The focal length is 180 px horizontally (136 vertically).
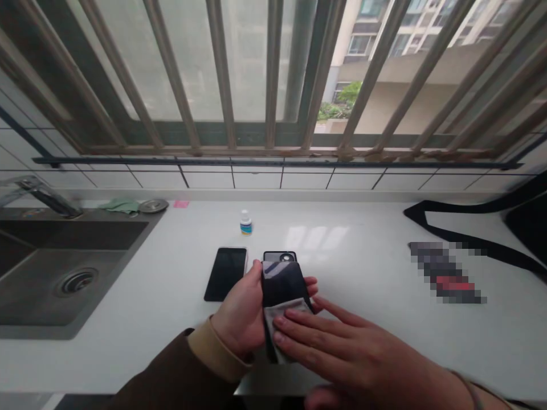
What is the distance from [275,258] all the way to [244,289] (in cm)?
18.0

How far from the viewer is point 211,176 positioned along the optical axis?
1.829 feet

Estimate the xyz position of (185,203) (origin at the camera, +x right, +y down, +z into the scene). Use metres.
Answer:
(-0.291, -0.007, 0.582)

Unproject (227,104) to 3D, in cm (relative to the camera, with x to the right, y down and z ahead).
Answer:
(-10.5, -30.0, 40.7)

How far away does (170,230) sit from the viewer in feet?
1.642

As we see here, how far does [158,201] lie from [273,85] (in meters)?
0.518

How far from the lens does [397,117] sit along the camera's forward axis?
0.459 metres

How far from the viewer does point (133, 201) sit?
568mm

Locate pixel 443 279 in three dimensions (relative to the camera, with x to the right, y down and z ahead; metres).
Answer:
(0.345, 0.205, 0.398)

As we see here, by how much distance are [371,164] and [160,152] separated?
1.937 ft

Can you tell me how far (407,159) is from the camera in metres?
0.533

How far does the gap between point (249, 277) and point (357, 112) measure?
51.1cm

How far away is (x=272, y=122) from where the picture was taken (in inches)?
17.60

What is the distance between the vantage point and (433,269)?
0.413m

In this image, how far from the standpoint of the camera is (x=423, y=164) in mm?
554

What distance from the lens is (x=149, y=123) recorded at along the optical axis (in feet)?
1.398

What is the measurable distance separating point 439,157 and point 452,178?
0.175 m
